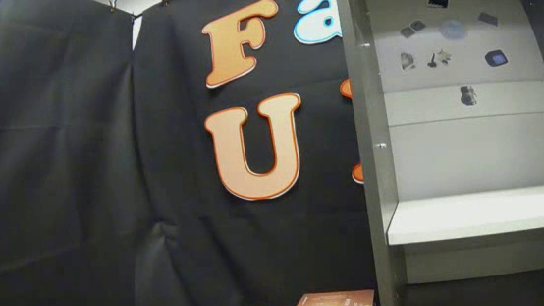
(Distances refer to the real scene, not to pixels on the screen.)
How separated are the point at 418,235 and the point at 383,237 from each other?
40 mm

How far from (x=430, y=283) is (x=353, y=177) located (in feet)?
1.200

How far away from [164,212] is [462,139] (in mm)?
922

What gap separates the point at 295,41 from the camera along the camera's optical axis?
90.4cm

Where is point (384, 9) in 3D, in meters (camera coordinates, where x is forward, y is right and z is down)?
(0.633, 0.232, -0.392)

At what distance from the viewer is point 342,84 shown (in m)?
0.811

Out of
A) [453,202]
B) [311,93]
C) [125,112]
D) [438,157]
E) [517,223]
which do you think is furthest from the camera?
[125,112]

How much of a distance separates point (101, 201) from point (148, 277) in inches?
12.25

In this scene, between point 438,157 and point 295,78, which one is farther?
point 295,78

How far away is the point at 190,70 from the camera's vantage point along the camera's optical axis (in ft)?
3.474

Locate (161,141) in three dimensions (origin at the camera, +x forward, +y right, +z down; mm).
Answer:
(1059, -391, -57)

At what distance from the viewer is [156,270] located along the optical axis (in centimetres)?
92.7

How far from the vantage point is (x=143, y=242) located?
37.51 inches

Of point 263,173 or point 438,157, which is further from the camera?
point 263,173

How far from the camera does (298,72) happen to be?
0.877 meters

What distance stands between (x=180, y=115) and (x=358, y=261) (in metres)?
0.787

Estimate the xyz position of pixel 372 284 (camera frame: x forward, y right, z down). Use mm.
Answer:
(749, 262, 405)

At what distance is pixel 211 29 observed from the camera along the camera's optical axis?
3.454 ft

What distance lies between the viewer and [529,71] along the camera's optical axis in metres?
0.475

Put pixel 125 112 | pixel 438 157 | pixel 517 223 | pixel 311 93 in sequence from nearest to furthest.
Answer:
pixel 517 223
pixel 438 157
pixel 311 93
pixel 125 112

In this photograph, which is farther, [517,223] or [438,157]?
[438,157]

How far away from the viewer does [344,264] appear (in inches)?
30.89

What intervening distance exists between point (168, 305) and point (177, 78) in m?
0.877
